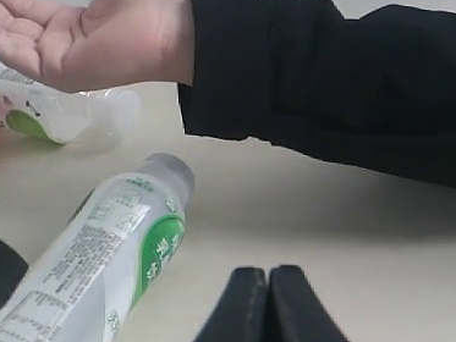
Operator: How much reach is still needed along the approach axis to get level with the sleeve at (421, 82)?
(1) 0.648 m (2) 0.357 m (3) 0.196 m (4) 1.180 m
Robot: (3)
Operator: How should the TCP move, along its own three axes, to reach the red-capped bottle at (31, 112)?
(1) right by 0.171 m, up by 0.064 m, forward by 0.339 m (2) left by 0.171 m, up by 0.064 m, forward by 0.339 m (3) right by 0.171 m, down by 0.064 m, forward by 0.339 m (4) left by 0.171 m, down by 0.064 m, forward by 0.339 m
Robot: (4)
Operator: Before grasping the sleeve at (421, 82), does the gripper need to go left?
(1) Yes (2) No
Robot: (2)
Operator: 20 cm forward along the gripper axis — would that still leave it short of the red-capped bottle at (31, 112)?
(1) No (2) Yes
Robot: (2)
